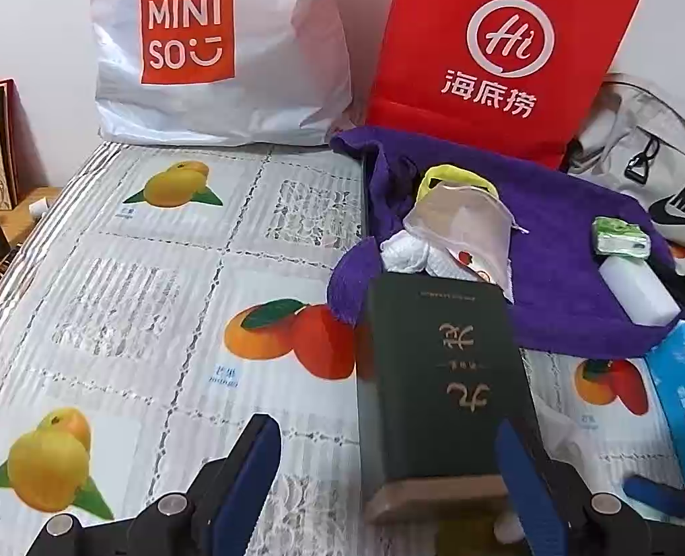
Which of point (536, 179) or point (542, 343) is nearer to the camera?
point (542, 343)

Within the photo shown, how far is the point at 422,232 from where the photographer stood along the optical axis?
271mm

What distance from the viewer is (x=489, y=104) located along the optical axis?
376 millimetres

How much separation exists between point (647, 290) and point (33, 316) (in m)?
0.50

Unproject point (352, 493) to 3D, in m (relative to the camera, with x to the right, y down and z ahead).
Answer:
(0.003, 0.112, 0.195)

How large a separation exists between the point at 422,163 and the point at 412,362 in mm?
253

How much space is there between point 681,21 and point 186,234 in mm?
664

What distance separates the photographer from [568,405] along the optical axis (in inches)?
9.81

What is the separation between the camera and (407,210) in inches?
12.98

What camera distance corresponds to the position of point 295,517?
7.17 inches

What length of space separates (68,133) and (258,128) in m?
0.41

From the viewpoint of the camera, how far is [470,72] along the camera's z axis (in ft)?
1.17

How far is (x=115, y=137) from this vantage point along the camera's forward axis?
360 mm

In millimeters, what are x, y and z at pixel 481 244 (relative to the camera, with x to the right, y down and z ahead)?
(100, -25, 287)

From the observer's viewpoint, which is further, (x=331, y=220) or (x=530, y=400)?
(x=331, y=220)

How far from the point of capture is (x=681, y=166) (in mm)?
369

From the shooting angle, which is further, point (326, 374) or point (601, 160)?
point (601, 160)

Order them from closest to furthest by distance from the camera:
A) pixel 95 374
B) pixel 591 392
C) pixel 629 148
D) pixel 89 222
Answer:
pixel 95 374
pixel 591 392
pixel 89 222
pixel 629 148

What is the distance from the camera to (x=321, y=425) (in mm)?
218

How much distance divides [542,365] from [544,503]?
224 millimetres

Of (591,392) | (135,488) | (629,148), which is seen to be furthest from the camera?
(629,148)

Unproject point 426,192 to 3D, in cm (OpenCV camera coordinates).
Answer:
(7.1, -7.4, 34.6)

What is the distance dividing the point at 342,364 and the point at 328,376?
12 mm
